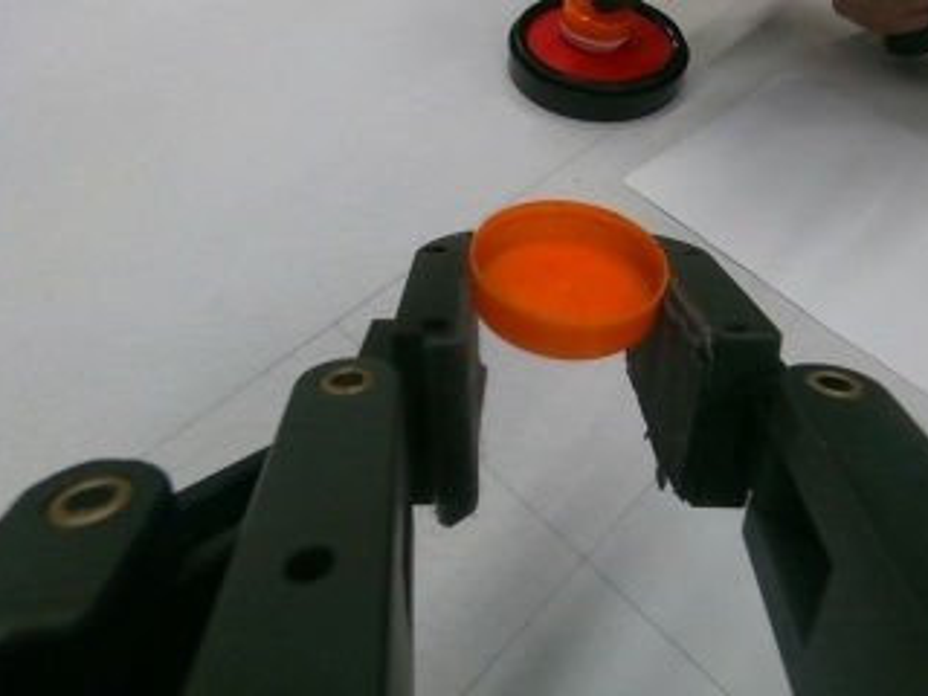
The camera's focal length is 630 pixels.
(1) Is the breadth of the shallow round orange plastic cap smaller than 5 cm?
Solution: yes
